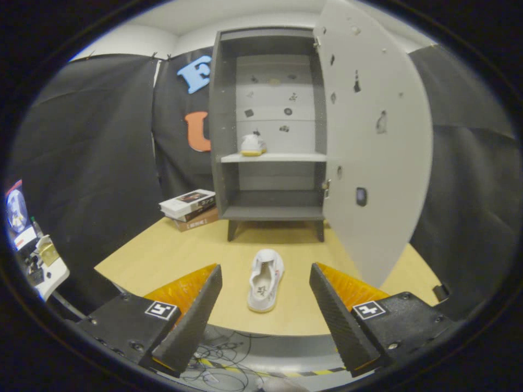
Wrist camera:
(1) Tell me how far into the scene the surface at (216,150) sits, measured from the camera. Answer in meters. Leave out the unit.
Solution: 0.233
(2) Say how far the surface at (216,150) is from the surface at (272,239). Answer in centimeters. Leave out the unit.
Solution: 19.5
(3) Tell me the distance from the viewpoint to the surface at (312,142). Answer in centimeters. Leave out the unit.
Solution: 31.5
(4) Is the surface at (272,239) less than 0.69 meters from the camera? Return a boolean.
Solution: True
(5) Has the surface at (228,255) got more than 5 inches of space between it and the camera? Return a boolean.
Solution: True
